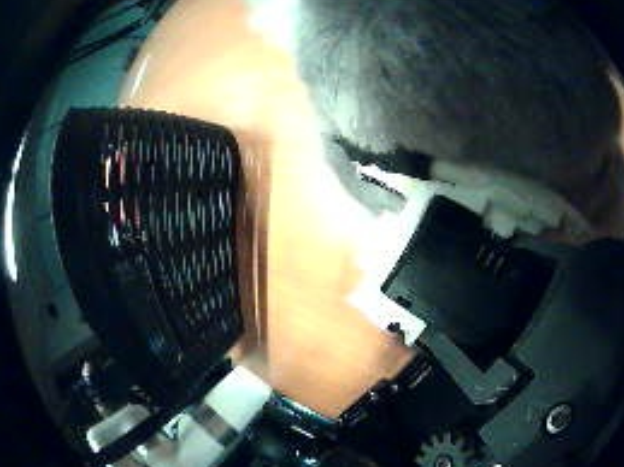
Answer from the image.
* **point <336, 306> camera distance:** 13.2 cm
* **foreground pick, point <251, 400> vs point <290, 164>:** Point <290, 164>
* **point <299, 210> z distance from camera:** 12.9 cm
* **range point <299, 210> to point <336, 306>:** 7.8 cm
